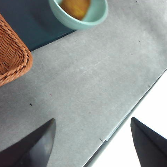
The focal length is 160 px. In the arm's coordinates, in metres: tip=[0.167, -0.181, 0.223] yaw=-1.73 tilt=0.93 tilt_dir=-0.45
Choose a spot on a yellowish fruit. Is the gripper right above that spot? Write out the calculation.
Yellowish fruit: at (75, 7)
Going straight down, the gripper lands at: (54, 153)
Offset right in the picture: about 0.001 m
Offset up in the picture: about 0.312 m
Picture right, in the arm's axes = (cos(yaw), sin(yaw)) = (cos(-1.73), sin(-1.73)) = (-0.159, -0.987)
Picture up, in the arm's axes = (-sin(yaw), cos(yaw)) = (0.987, -0.159)
Move = offset right * picture right + offset up * picture up = 0.001 * (-0.159, -0.987) + 0.312 * (0.987, -0.159) = (0.308, -0.051) m
Goal = tip + move = (0.167, -0.181) + (0.308, -0.051) = (0.475, -0.232) m
Length of the move = sqrt(0.308^2 + (-0.051)^2) = 0.312 m
Lined up (within 0.02 m)? 0.312 >= 0.02, so no
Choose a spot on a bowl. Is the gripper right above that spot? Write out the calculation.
Bowl: at (84, 24)
Going straight down, the gripper lands at: (54, 153)
Offset right in the picture: about 0.020 m
Offset up in the picture: about 0.245 m
Picture right, in the arm's axes = (cos(yaw), sin(yaw)) = (cos(-1.73), sin(-1.73)) = (-0.159, -0.987)
Picture up, in the arm's axes = (-sin(yaw), cos(yaw)) = (0.987, -0.159)
Move = offset right * picture right + offset up * picture up = 0.020 * (-0.159, -0.987) + 0.245 * (0.987, -0.159) = (0.239, -0.059) m
Goal = tip + move = (0.167, -0.181) + (0.239, -0.059) = (0.406, -0.240) m
Length of the move = sqrt(0.239^2 + (-0.059)^2) = 0.246 m
Lined up (within 0.02 m)? 0.246 >= 0.02, so no
